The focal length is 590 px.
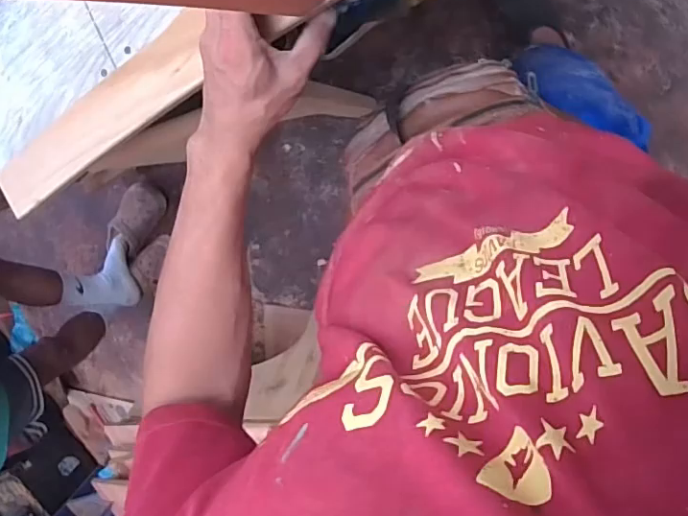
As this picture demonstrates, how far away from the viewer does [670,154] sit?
1193 mm

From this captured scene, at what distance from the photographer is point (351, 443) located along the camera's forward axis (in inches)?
9.40

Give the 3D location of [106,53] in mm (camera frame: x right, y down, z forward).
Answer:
(-232, -187, 510)

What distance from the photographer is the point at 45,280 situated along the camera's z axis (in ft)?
4.257

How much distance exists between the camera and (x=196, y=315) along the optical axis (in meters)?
0.426

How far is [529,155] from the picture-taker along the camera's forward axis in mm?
375

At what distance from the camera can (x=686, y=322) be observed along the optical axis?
0.675 ft

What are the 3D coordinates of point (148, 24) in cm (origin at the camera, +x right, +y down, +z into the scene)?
(-18.4, -20.8, 49.3)

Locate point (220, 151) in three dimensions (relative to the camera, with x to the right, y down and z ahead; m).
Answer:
(-0.092, -0.077, 0.426)

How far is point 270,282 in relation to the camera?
1518mm

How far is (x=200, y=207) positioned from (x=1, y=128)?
314mm

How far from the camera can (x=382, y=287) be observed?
355 millimetres

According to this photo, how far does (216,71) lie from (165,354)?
209 mm

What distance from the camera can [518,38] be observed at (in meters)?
1.159
